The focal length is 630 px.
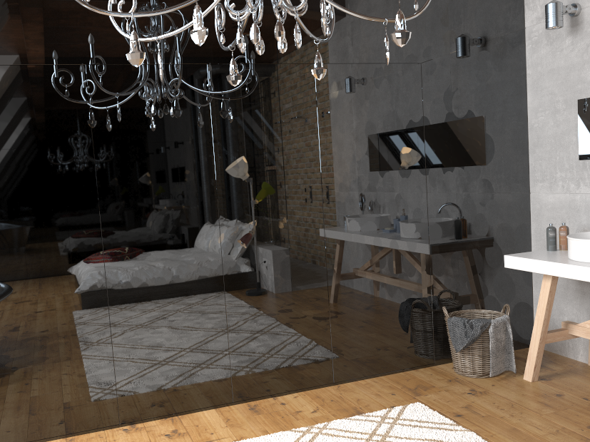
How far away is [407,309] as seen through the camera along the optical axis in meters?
4.15

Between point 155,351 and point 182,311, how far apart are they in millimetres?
270

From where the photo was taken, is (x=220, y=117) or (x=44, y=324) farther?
(x=220, y=117)

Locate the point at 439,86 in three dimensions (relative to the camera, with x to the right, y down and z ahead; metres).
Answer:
(0.94, -0.87, 4.16)

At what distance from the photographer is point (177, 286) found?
11.8 ft

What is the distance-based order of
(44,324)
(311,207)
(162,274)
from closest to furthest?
(44,324) → (162,274) → (311,207)

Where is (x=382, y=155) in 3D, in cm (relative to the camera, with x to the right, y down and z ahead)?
(56, -41, 403)

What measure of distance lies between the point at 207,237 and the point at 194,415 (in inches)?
40.6

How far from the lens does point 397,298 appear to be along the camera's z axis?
412cm

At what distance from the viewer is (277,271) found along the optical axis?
3810 mm

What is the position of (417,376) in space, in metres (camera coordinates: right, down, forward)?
(0.79, 1.00, 4.07)

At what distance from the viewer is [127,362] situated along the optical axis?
3.51 m

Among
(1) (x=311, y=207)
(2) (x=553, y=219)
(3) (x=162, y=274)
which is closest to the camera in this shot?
(3) (x=162, y=274)

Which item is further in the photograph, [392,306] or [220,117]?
[392,306]

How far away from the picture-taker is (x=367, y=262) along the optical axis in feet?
13.2

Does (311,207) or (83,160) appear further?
(311,207)

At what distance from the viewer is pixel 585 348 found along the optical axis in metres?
4.11

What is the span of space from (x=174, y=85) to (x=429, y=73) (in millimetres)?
1661

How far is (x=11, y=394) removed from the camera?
10.8 ft

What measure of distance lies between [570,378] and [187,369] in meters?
2.30

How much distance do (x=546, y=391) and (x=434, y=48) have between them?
7.29 ft

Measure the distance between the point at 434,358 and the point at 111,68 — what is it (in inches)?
108

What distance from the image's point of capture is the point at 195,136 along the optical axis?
3593 millimetres
